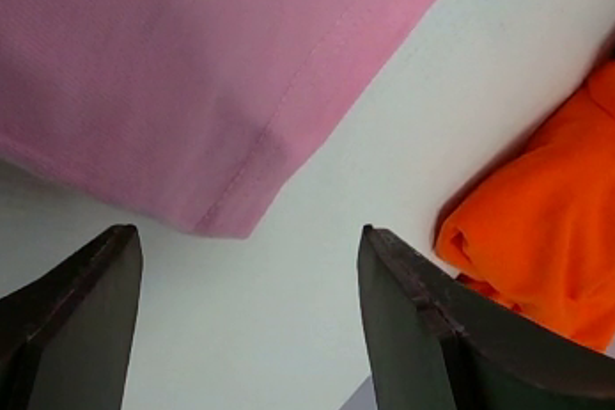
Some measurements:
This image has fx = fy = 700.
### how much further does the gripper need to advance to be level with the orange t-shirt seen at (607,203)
0.10m

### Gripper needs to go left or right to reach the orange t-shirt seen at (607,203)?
right

